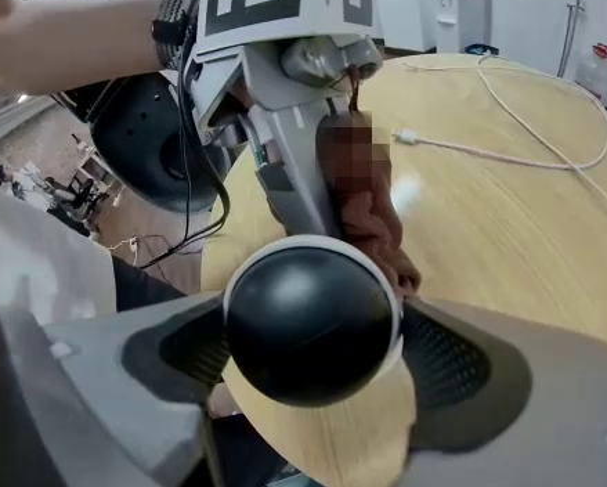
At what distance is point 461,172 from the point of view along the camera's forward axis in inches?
6.06

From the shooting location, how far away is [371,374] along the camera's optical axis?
0.098 meters

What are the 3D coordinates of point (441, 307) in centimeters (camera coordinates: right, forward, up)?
(6.1, 8.4, -3.1)

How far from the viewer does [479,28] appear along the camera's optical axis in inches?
25.63

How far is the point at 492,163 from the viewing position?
0.142 metres

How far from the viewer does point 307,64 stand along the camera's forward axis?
0.067 meters

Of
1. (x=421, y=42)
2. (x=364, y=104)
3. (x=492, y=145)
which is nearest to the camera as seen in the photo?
(x=492, y=145)

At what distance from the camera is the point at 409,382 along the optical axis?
0.118m

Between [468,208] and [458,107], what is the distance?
151mm

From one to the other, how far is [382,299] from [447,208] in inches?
4.39

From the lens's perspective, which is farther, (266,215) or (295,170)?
(266,215)

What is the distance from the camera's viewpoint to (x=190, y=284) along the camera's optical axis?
129.0cm

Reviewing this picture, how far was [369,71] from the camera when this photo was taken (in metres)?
0.087

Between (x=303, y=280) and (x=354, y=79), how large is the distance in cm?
10.7

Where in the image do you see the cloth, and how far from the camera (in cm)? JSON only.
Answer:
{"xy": [368, 209], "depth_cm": 10.4}

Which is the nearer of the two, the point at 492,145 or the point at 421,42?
the point at 492,145

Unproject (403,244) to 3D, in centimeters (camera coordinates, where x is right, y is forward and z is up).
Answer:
(7.8, 15.5, -0.3)

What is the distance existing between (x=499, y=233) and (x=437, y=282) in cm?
6.5
